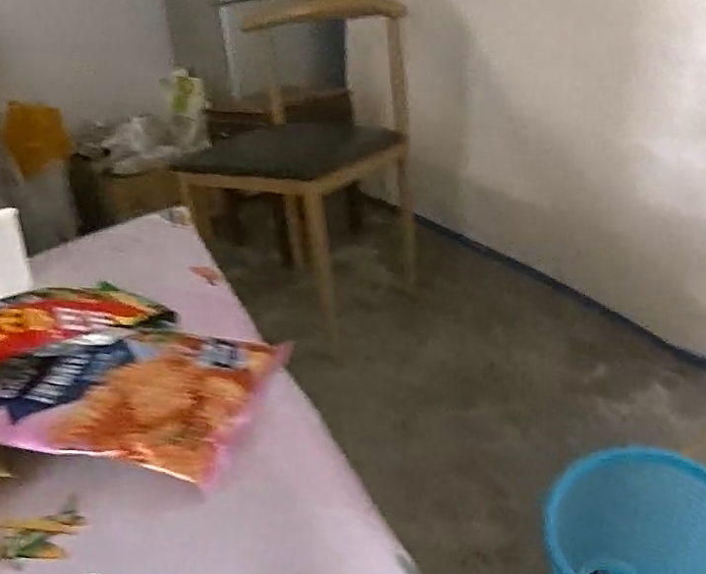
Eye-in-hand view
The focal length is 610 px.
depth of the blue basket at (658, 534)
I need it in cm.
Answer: roughly 61.1 cm
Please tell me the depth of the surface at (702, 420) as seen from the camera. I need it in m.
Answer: roughly 0.943 m
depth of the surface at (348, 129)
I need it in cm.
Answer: roughly 129.5 cm
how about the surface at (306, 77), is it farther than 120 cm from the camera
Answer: yes
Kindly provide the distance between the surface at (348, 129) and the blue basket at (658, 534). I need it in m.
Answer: roughly 1.002 m
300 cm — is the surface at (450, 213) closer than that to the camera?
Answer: yes
